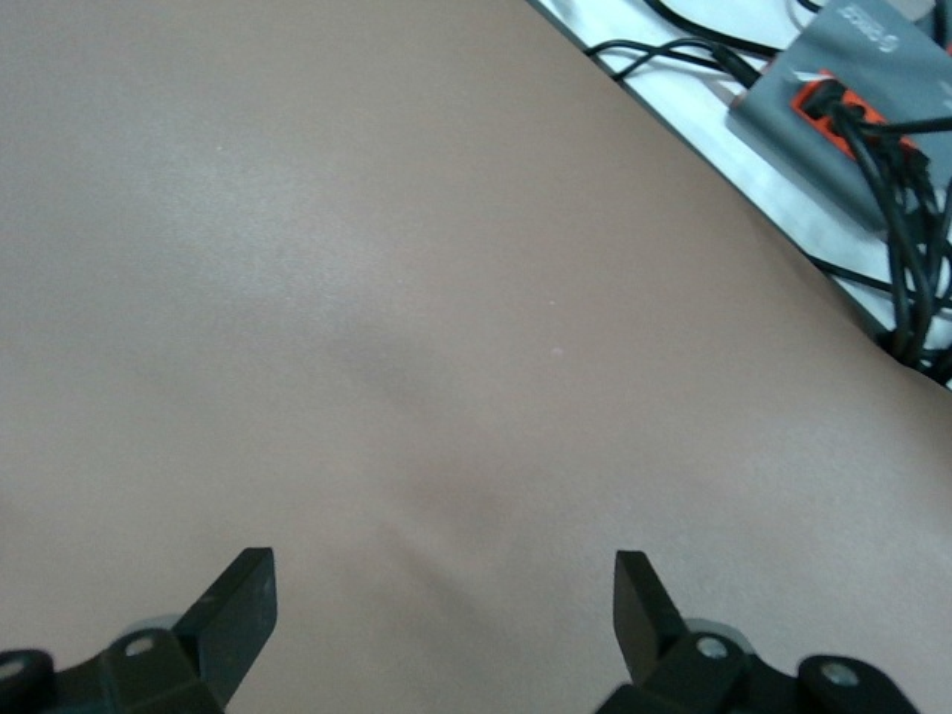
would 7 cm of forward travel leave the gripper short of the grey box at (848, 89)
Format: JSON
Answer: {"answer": true}
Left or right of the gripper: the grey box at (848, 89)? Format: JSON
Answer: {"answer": "right"}
